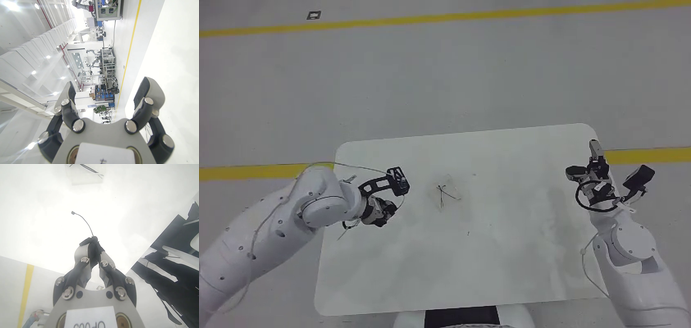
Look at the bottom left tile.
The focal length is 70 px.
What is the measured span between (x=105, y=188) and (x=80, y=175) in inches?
3.05

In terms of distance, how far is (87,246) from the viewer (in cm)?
10.9

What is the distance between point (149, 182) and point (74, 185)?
0.220 metres

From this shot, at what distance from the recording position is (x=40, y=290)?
1402 mm

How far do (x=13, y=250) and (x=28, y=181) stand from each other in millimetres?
267

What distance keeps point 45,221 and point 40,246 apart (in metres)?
0.108

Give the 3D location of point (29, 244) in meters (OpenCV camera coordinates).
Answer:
(-0.280, -0.004, 0.262)

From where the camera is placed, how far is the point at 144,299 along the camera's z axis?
1641mm

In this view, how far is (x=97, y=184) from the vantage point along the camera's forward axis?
0.202m

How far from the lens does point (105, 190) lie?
210mm

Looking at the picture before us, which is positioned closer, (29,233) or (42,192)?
(42,192)

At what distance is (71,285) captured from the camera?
6.3 centimetres

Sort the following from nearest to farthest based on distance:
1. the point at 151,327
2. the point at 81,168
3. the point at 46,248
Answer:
the point at 81,168 < the point at 46,248 < the point at 151,327

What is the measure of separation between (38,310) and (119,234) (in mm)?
2716

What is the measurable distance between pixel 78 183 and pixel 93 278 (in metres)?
0.388

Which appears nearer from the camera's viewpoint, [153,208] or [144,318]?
[153,208]

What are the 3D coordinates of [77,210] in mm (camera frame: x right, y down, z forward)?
(-75, -119, 225)

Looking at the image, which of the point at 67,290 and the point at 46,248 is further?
the point at 46,248

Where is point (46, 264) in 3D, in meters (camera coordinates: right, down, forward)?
(-0.244, 0.086, 0.307)

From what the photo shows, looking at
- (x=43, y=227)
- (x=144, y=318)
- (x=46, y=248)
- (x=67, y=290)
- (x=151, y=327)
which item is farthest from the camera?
(x=151, y=327)

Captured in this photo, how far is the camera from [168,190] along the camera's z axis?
0.742ft

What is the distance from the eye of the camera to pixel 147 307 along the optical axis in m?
1.770

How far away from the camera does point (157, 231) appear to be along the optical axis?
11.18 inches
